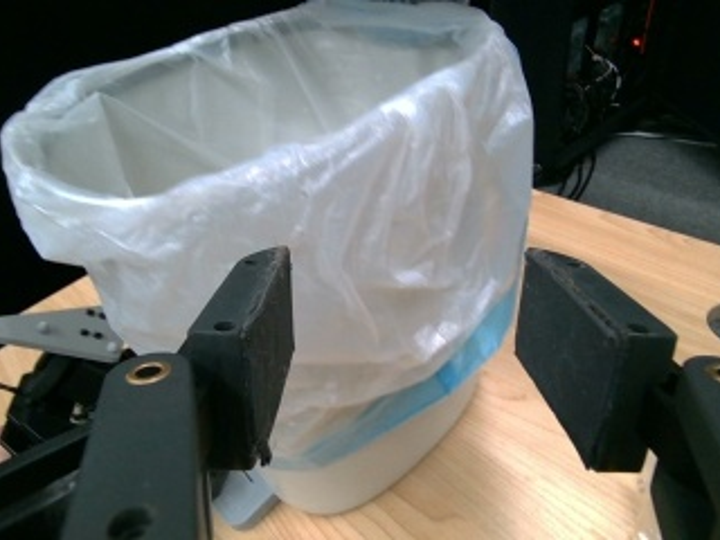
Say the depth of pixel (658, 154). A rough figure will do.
163 cm.
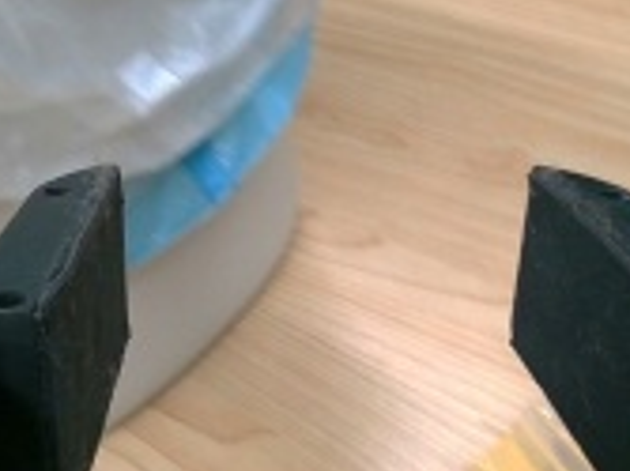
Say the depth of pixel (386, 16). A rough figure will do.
46 cm.
